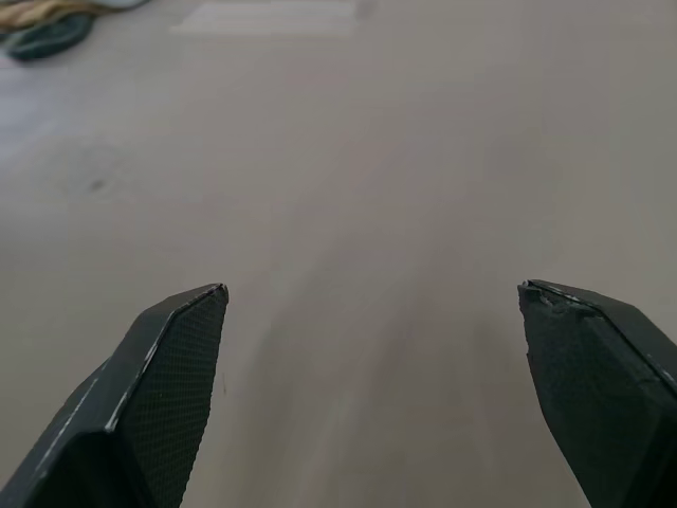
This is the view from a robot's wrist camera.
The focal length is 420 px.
Point (101, 167) has a depth from the camera of 243 millimeters.
The z-distance from the camera to point (211, 384) is 87 millimeters.
The distance from the camera to point (41, 33) is 383 millimeters.
